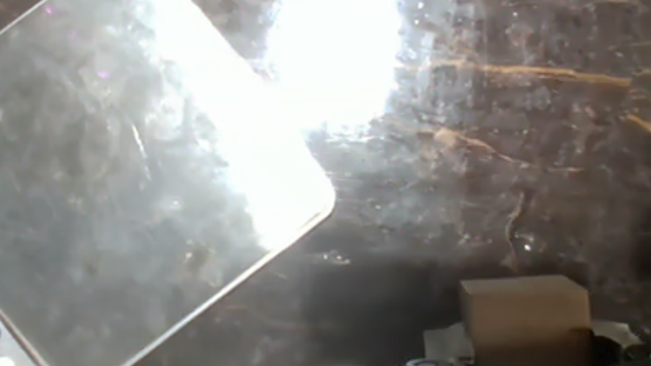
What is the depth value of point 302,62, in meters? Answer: Estimated at 0.248 m.
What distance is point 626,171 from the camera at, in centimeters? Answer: About 24.7 cm from the camera.
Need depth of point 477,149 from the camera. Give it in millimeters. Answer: The camera is 248 mm from point 477,149.
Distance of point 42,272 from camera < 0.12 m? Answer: No
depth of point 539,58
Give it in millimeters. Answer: Approximately 246 mm.
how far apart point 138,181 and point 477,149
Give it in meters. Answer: Looks like 0.110 m.
